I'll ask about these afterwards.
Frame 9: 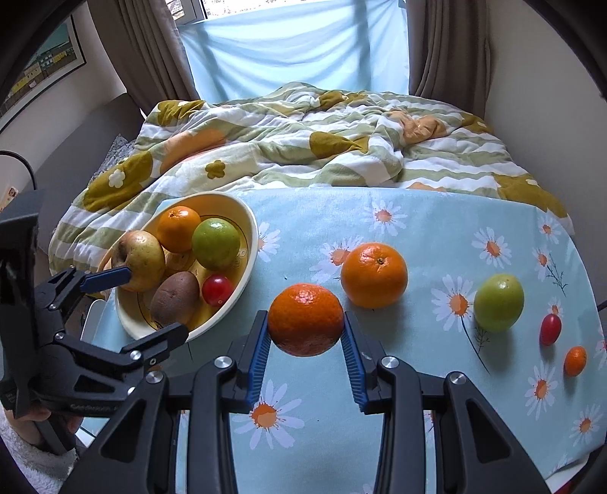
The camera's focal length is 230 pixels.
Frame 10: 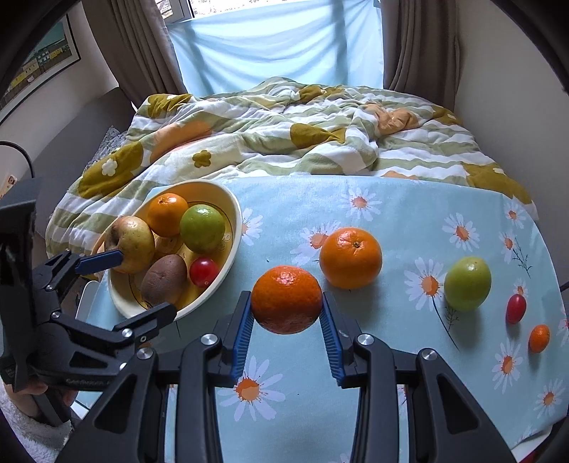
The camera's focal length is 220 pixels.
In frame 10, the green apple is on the right.
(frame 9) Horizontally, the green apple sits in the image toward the right.
